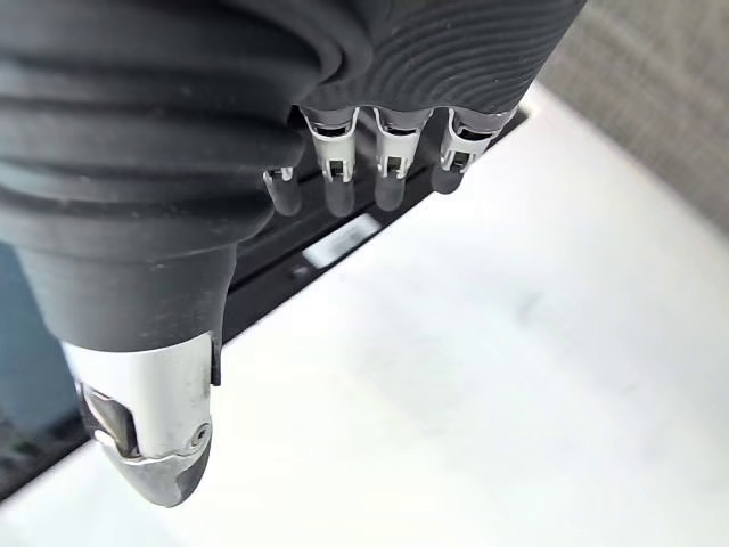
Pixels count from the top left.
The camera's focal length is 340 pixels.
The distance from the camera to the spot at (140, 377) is 71 millimeters.
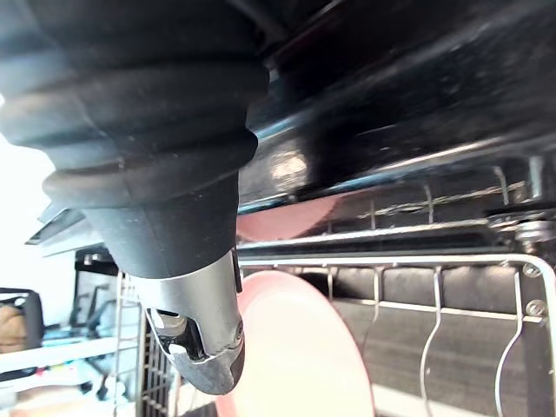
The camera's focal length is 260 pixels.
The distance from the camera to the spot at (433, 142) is 83 millimeters.
